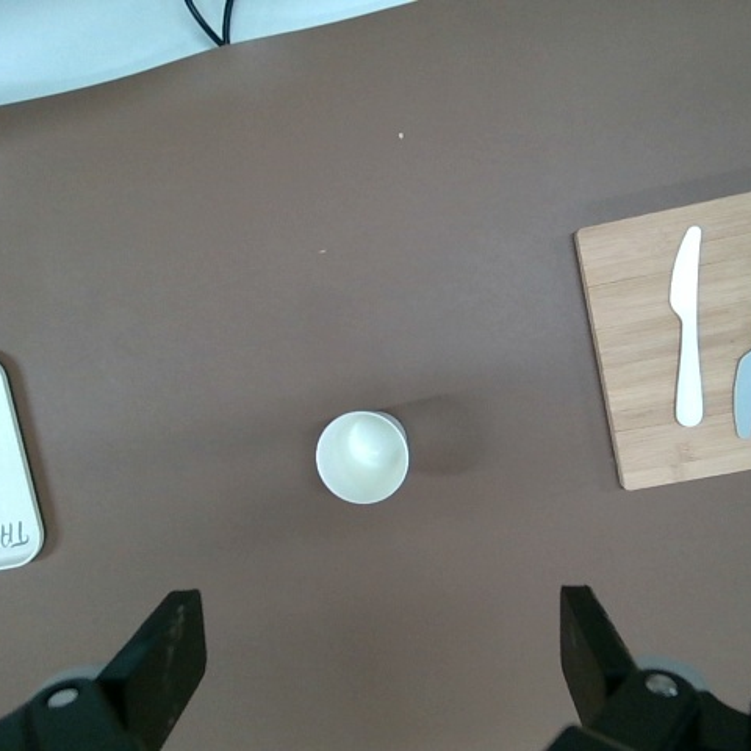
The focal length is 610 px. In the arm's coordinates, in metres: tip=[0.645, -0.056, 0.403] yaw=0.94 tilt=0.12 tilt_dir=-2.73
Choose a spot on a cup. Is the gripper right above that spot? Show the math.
Cup: pixel (363, 457)
Spot straight below the gripper: (451, 417)
Error right in the image ≈ -0.079 m
Error up in the image ≈ -0.033 m
Image right, in the arm's axes = (cos(yaw), sin(yaw)) = (cos(0.94), sin(0.94)) = (0.590, 0.808)
Image up, in the arm's axes = (-sin(yaw), cos(yaw)) = (-0.808, 0.590)
Move = error right · image right + error up · image up = -0.079 · (0.590, 0.808) + (-0.033) · (-0.808, 0.590) = (-0.020, -0.083) m
Goal = tip + move = (0.645, -0.056) + (-0.020, -0.083) = (0.625, -0.139) m
Length of the move = √((-0.020)² + (-0.083)²) = 0.085 m
Lined up (within 0.02 m)? 0.085 ≥ 0.02, so no
